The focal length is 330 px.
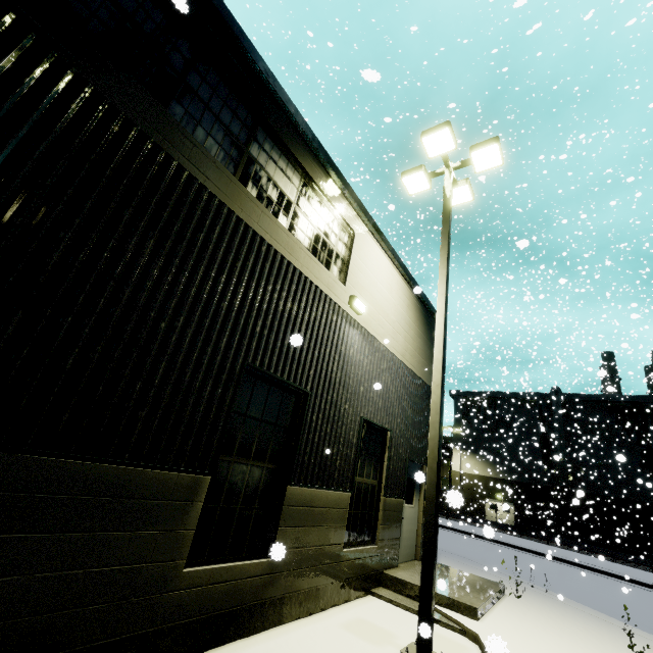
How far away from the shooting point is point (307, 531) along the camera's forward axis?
5477 mm

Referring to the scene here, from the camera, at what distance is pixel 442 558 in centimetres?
1120

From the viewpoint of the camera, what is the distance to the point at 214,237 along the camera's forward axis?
4469mm

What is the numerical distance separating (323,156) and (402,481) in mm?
8070

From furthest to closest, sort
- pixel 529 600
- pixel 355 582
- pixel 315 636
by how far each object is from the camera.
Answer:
pixel 529 600 → pixel 355 582 → pixel 315 636

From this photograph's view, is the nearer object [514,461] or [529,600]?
[529,600]

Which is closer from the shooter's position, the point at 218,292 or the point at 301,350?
the point at 218,292

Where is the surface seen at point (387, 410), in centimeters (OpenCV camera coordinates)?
(154, 213, 826)

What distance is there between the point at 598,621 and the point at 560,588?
521 centimetres

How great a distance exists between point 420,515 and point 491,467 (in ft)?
127

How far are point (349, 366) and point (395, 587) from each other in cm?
489

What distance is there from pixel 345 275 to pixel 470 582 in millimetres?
8051

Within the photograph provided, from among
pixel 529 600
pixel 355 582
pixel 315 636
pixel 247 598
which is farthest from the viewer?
pixel 529 600

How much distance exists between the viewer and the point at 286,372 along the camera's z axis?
539 cm

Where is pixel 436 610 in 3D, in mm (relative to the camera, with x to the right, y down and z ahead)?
(2153, 5579, 6410)

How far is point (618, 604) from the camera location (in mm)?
11055

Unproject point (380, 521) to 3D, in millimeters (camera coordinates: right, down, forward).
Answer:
(1229, 4481, 7488)

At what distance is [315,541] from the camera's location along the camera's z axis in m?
5.62

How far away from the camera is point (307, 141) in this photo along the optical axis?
6367 mm

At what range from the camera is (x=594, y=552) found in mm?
24312

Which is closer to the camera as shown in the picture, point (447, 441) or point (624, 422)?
point (624, 422)

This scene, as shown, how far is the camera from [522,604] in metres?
7.80

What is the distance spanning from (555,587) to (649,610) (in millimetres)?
2813
